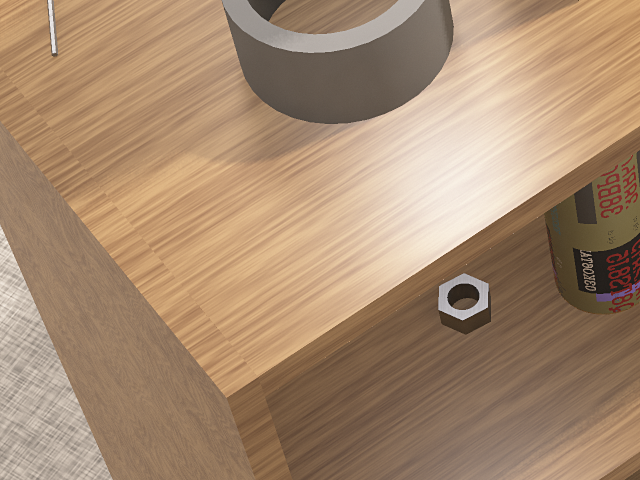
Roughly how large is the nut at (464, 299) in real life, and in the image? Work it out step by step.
Actual span ≈ 3.2 cm
Edge pixels: (464, 273), (464, 333)
Apparent span = 333 - 273 = 60 px
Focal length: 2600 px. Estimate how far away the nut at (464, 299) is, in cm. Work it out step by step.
Distance from the camera = focal length · actual span / apparent span = 2600 · 3.2 / 60 = 138.7 cm
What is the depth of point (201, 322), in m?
1.070
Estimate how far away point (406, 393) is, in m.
1.326
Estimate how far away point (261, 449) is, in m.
1.085
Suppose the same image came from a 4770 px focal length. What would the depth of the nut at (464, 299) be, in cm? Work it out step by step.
Distance from the camera = focal length · actual span / apparent span = 4770 · 3.2 / 60 = 254.4 cm
